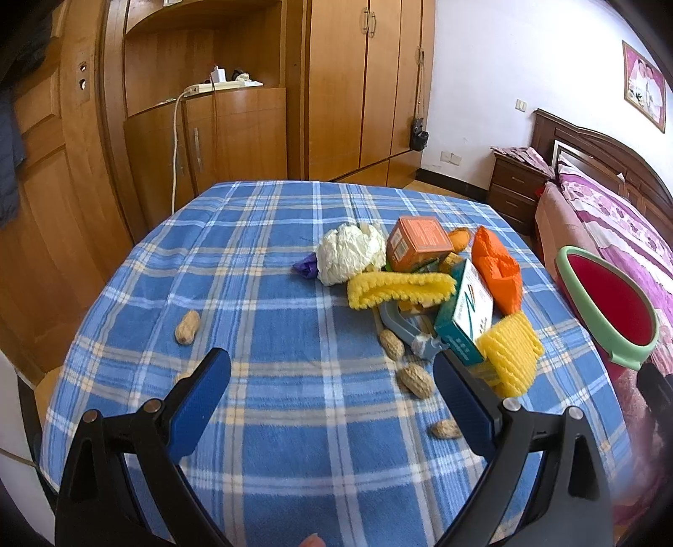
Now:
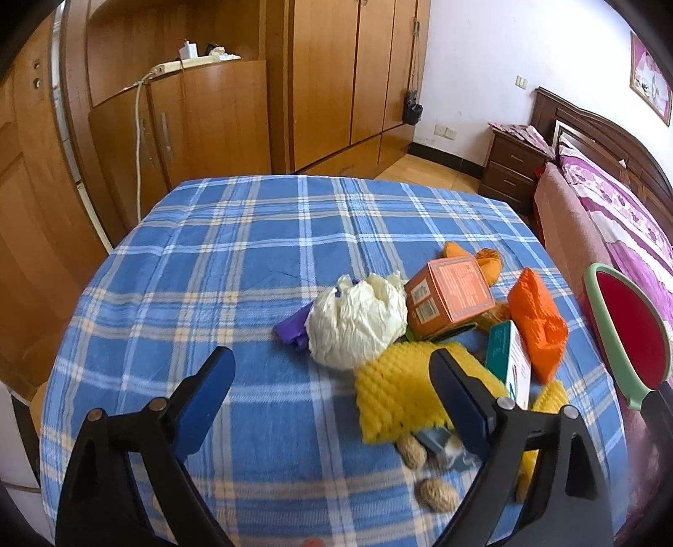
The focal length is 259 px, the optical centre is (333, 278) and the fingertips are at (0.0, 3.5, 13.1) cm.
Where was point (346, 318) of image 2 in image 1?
[342, 241]
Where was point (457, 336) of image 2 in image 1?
[424, 267]
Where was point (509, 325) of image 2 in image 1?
[465, 261]
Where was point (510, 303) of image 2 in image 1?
[471, 255]
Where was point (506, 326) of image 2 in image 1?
[462, 262]
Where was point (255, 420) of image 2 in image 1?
[273, 319]
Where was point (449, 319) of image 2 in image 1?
[414, 250]
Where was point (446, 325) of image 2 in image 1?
[413, 256]
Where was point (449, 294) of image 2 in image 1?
[414, 235]
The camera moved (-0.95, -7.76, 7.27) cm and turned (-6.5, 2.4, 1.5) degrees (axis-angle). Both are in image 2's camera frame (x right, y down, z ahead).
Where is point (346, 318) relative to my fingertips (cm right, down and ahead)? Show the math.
Match in image 1: (342, 241)
Lens distortion: small
Without the rotation = (342, 241) rotated by (6.5, -2.4, -1.5) degrees = (330, 210)
Shift in y = 210 - 318 = -108 px
Pixels from centre = 210 - 278 = -68 px
Depth = (focal length * move down - pixels from centre * move ahead) / shift = (259 * (-7.76) - (-68) * 7.27) / (-108) = (-2009.84 - (-494.36)) / (-108) = -1515.48 / (-108) = 14.0 cm
Right of the camera = (x - centre x) * depth / focal length = (346 - 333) * 14.0 / 259 = 0.7 cm
Down from the camera = (y - centre y) * depth / focal length = (318 - 278) * 14.0 / 259 = 2.2 cm
From the fingertips = (right, down, depth) - fingertips = (0.7, 2.2, 14.0) - (0.0, 3.5, 13.1) = (0.7, -1.3, 0.9) cm
Would closing now pinch that exact spot? maybe
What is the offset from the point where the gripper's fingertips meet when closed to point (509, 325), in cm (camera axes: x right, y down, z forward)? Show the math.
Match in image 1: (465, 261)
Lens distortion: too large to triangulate
Depth by eye ~ 14.9 cm
Right of the camera ~ 12.4 cm
Down from the camera ~ 3.3 cm
From the fingertips = (right, down, depth) - fingertips = (12.4, 3.3, 14.9) - (0.0, 3.5, 13.1) = (12.4, -0.2, 1.8) cm
Would closing now pinch that exact spot? no
